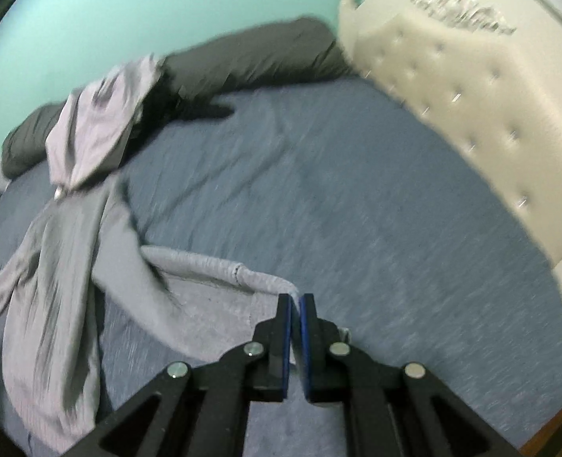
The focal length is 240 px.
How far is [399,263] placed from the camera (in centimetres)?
31.1

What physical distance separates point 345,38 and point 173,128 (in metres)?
0.805

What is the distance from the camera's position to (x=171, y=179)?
495mm

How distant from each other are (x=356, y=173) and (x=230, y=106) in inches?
18.88

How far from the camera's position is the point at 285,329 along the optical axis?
0.087 metres

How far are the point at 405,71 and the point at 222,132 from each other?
0.579m

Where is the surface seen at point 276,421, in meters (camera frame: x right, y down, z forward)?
(-0.009, 0.204, 0.199)

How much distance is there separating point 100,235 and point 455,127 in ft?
2.679

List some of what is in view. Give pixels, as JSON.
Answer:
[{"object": "turquoise wall", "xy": [137, 14]}]

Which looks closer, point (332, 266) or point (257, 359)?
point (257, 359)

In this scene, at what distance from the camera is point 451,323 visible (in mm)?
236

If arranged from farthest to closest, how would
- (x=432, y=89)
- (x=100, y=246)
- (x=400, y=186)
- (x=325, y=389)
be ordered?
(x=432, y=89) > (x=400, y=186) > (x=100, y=246) > (x=325, y=389)

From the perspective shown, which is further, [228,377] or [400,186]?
[400,186]

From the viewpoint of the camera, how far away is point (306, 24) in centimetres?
65.8

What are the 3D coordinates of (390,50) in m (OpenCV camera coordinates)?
(0.343, -0.582, 0.574)

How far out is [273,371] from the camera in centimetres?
6.7

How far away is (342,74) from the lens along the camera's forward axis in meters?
0.774

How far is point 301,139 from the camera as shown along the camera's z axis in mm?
556
